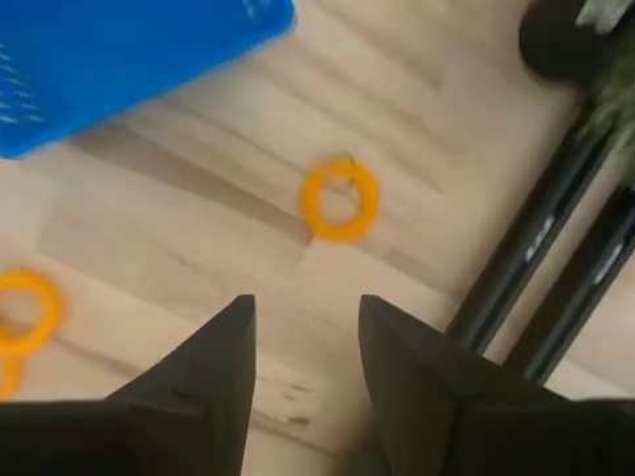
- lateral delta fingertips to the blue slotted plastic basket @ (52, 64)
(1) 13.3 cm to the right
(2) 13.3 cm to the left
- 2
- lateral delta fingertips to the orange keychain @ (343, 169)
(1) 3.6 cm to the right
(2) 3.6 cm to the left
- 1
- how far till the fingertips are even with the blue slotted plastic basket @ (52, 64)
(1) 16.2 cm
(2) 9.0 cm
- 1
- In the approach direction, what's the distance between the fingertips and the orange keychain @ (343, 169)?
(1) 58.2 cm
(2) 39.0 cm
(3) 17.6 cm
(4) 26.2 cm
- 3
